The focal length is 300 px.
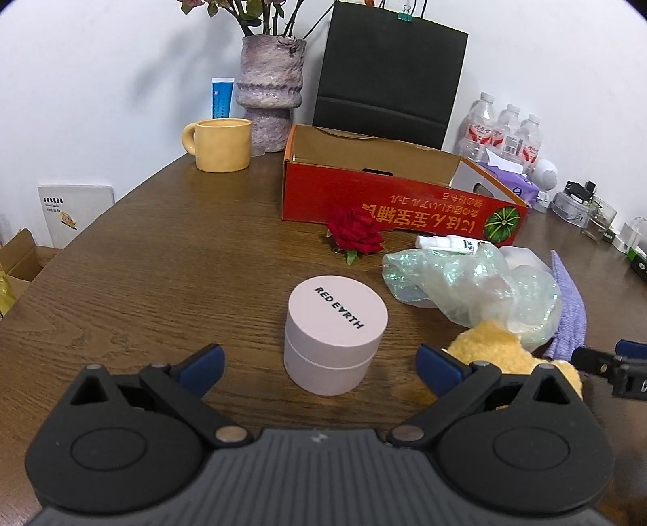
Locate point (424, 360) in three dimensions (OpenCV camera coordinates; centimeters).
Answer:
(4.6, 3.9, 12.5)

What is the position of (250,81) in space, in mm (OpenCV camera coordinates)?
(-128, -347, 465)

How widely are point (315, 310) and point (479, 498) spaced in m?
0.128

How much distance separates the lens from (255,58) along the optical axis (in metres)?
0.437

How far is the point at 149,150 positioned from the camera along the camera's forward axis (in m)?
0.666

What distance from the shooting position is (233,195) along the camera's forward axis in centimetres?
38.1

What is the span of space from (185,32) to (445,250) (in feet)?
2.368

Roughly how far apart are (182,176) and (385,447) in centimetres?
46.7

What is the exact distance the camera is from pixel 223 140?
16.30 inches

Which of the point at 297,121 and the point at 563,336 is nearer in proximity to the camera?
the point at 563,336

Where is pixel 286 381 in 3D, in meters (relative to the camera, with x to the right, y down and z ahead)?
(-0.021, 0.067, 0.178)

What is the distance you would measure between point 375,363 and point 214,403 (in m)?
0.109

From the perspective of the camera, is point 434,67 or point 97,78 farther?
point 97,78

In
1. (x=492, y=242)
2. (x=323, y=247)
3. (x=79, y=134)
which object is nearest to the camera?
(x=323, y=247)

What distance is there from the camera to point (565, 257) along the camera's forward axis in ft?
1.355

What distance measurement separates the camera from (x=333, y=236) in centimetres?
29.3

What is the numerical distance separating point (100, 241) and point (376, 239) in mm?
296

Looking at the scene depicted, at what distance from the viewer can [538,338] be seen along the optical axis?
0.157 m

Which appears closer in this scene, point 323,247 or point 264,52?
point 323,247

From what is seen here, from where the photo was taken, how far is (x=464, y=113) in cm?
57.6

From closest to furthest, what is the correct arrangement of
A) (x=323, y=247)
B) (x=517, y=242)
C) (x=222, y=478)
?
1. (x=222, y=478)
2. (x=323, y=247)
3. (x=517, y=242)

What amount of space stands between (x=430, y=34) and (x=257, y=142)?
39.7 centimetres

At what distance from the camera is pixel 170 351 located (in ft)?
0.588
